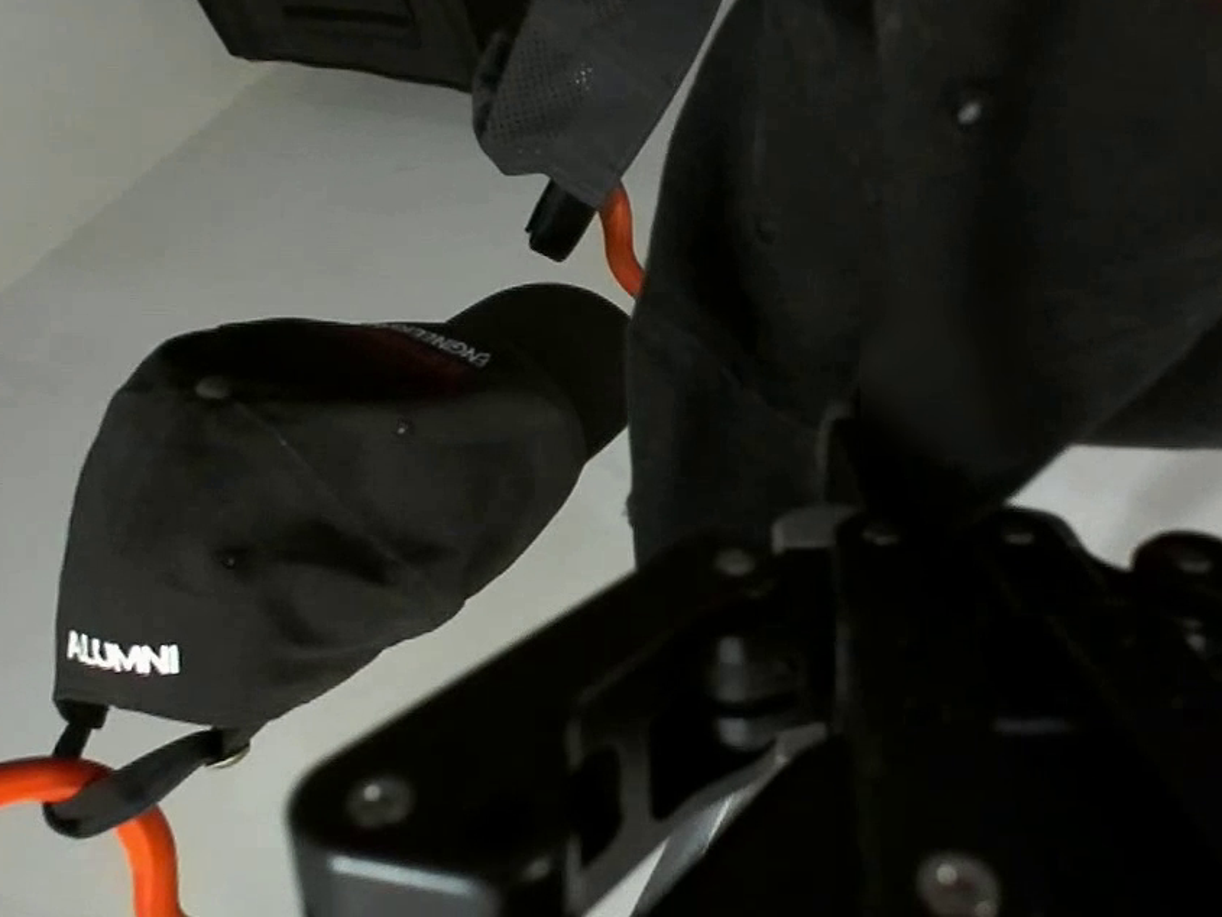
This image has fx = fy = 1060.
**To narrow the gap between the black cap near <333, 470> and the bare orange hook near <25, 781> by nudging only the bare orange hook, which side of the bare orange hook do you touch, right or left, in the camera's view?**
left

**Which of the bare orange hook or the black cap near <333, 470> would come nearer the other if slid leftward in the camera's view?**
the black cap

